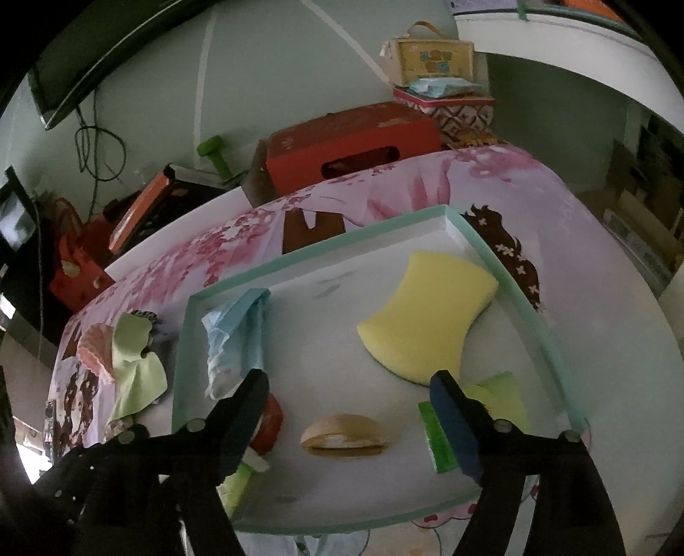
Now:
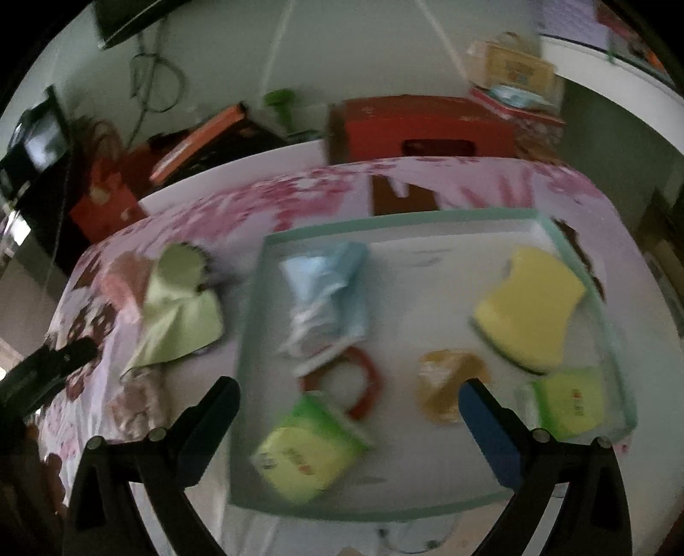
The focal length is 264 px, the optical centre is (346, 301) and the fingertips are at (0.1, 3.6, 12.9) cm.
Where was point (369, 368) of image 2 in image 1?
[271, 402]
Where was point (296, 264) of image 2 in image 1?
[208, 318]
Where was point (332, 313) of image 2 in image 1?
[234, 359]
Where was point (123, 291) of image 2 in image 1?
[95, 359]
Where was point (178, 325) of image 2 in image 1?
[137, 383]
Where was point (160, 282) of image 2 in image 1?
[118, 349]
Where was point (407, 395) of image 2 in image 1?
[305, 422]
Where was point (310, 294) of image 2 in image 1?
[215, 346]
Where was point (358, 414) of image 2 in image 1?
[260, 443]
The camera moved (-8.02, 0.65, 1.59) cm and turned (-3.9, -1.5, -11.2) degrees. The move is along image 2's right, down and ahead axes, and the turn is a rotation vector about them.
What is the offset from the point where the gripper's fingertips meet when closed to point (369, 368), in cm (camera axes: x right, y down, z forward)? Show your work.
In image 1: (271, 402)
Lens distortion: too large to triangulate
Depth by eye ≈ 16.4 cm
Right of the camera = (x - centre x) * depth / focal length = (369 - 346) * 16.4 / 264 = 1.4 cm
Down from the camera = (y - centre y) * depth / focal length = (368 - 301) * 16.4 / 264 = 4.2 cm
Offset = (right, down, depth) - fingertips = (1.4, 4.2, 16.4) - (0.1, 3.6, 12.9) = (1.3, 0.6, 3.5) cm
Between the fingers? no
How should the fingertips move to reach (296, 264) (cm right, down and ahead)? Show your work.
In image 1: (208, 318)
Lens distortion: too large to triangulate
Depth by eye ≈ 21.2 cm
Right of the camera ≈ -4.1 cm
Down from the camera ≈ -3.1 cm
Offset = (right, down, depth) - fingertips = (-4.1, -3.1, 21.2) - (0.1, 3.6, 12.9) = (-4.2, -6.7, 8.3) cm
Between the fingers? no
